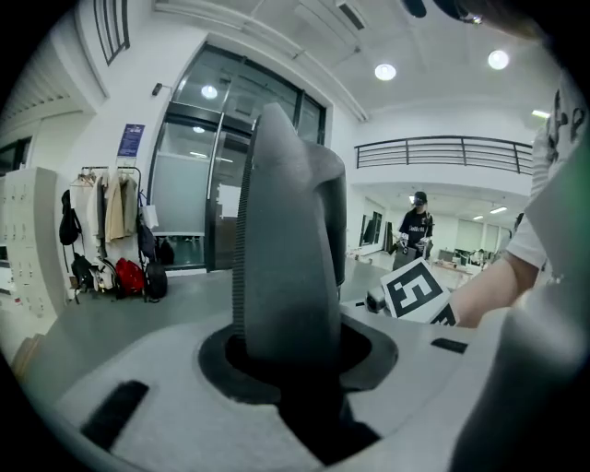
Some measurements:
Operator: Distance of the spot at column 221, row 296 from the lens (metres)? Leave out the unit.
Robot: 1.65
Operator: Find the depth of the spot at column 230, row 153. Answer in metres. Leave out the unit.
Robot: 2.17
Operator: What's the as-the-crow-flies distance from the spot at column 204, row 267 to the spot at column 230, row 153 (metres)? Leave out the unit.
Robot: 2.10
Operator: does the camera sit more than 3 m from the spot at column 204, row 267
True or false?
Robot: false
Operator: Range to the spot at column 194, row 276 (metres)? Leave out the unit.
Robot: 2.00
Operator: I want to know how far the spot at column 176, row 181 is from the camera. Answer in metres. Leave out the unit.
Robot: 1.73
